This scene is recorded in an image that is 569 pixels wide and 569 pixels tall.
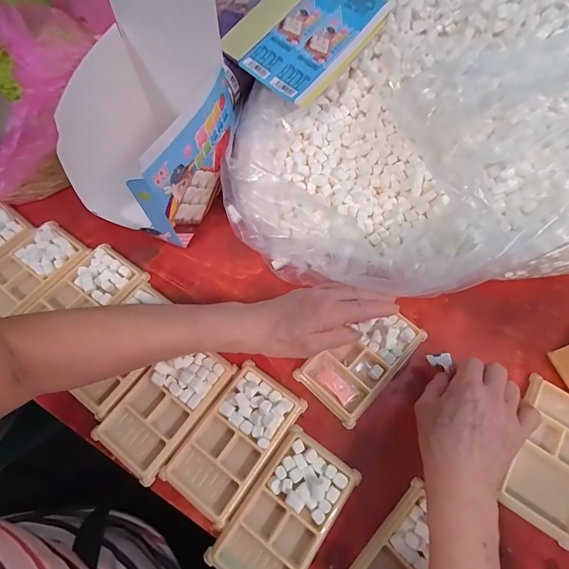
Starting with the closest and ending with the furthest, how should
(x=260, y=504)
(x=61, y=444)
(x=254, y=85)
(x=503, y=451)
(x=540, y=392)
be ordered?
1. (x=503, y=451)
2. (x=260, y=504)
3. (x=540, y=392)
4. (x=254, y=85)
5. (x=61, y=444)

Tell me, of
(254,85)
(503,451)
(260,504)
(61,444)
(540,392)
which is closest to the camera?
(503,451)

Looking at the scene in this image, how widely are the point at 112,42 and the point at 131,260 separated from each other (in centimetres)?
26.2

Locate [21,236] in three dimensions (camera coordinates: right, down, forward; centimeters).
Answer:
(-32.8, -6.0, 46.7)

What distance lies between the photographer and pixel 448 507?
285mm

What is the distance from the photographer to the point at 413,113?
0.44 meters

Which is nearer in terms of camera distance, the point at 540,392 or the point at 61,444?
the point at 540,392

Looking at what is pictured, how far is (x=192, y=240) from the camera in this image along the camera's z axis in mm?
474

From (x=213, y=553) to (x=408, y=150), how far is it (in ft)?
1.55

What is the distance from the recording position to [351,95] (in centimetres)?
47.2

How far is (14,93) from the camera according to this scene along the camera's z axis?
0.53 m

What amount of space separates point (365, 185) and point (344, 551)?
0.39m

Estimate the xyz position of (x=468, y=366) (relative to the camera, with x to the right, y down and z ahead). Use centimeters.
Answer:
(16.7, 7.4, 33.9)

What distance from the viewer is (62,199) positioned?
19.93 inches

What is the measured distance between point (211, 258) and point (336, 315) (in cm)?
19.7

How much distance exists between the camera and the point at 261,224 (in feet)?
1.46

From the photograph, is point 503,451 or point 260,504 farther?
point 260,504

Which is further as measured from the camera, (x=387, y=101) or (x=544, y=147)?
(x=387, y=101)

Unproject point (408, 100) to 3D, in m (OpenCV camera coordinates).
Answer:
(0.143, -0.213, 0.432)

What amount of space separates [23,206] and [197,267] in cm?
25.7

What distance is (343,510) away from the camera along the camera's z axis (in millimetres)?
353

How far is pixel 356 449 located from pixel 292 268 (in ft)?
0.69

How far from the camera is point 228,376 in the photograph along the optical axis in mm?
396
